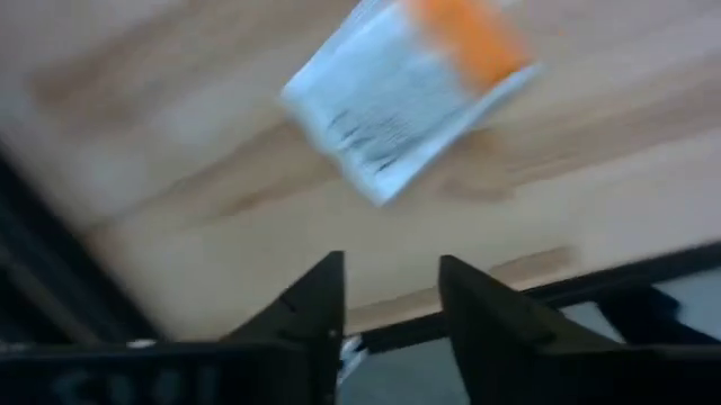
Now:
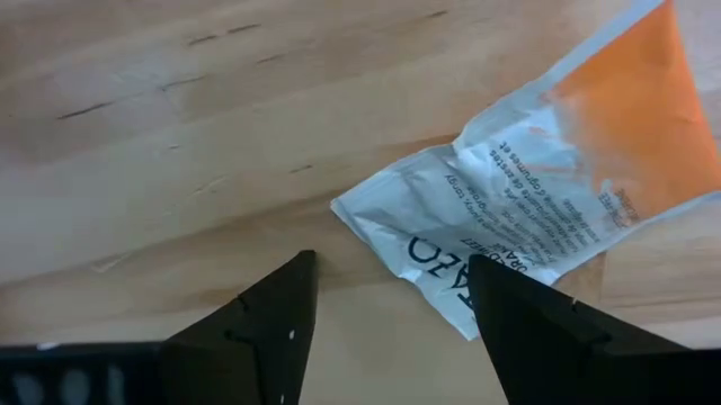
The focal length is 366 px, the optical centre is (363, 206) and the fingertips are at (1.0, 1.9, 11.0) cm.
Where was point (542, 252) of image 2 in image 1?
[418, 126]
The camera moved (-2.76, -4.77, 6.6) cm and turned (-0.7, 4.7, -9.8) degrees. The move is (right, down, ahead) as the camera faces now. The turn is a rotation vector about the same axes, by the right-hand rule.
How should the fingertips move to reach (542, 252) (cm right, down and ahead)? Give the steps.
In image 1: (418, 126)
Lens distortion: small
Without the rotation = (418, 126) rotated by (0.7, -4.7, 9.8) degrees = (401, 130)
Parallax in x = 401 - 542 = -141 px
Pixels from centre = 401 - 363 = 38 px
Depth = (focal length · move right - pixels from centre · move ahead) / parallax = (366 · (-2.76) - 38 · 6.6) / (-141) = (-1010.16 - 250.8) / (-141) = -1260.96 / (-141) = 8.9 cm
Right of the camera = (x - centre x) · depth / focal length = (542 - 363) · 8.9 / 366 = 4.4 cm
Down from the camera = (y - centre y) · depth / focal length = (252 - 206) · 8.9 / 366 = 1.1 cm
From the fingertips = (right, down, depth) - fingertips = (4.4, 1.1, 8.9) - (1.0, 1.9, 11.0) = (3.4, -0.8, -2.1) cm
Would closing now pinch that exact spot? maybe
